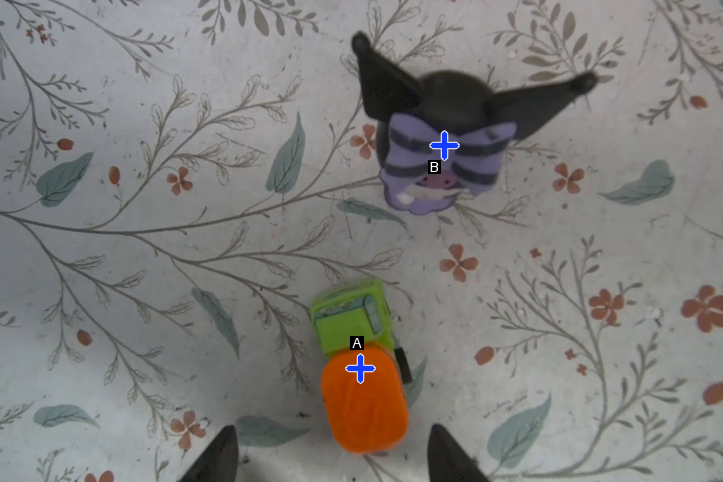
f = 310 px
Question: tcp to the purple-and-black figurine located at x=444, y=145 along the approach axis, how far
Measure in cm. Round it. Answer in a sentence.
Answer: Projected onto the approach axis, the distance from the fingertips to the purple-and-black figurine located at x=444, y=145 comes to 2 centimetres.

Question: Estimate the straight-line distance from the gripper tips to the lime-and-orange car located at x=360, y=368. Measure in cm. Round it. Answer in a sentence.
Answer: From the end effector fingertips to the lime-and-orange car located at x=360, y=368 it is 2 centimetres.

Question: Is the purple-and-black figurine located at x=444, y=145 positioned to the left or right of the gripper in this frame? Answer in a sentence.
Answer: Relative to my fingers, the purple-and-black figurine located at x=444, y=145 is on my right.

